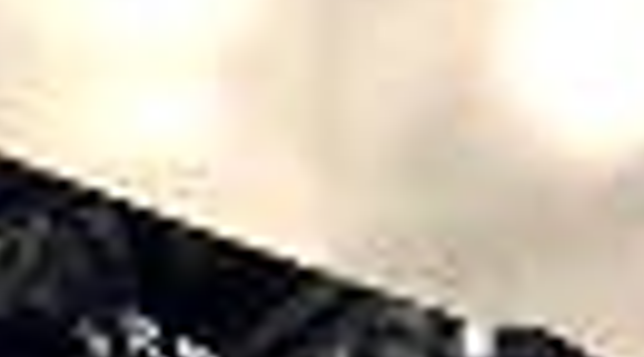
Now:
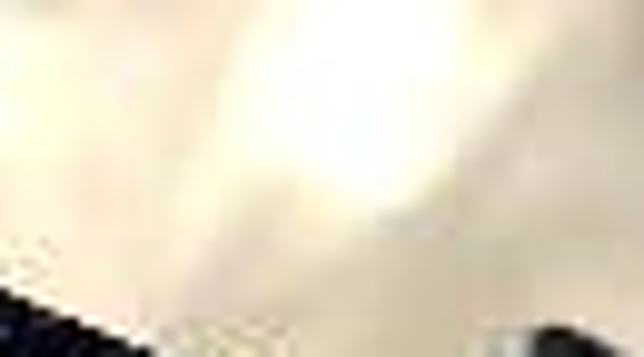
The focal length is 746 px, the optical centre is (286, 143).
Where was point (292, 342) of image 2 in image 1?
[593, 247]
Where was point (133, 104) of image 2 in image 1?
out of view
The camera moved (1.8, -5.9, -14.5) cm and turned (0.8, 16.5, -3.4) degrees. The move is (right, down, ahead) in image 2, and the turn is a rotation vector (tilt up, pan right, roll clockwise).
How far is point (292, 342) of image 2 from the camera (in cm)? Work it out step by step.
Match in image 1: (593, 247)
Lens distortion: too large to triangulate
Depth ≈ 33.0 cm
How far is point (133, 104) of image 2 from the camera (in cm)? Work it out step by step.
Match in image 1: out of view, so can't triangulate
Depth ≈ 33.2 cm
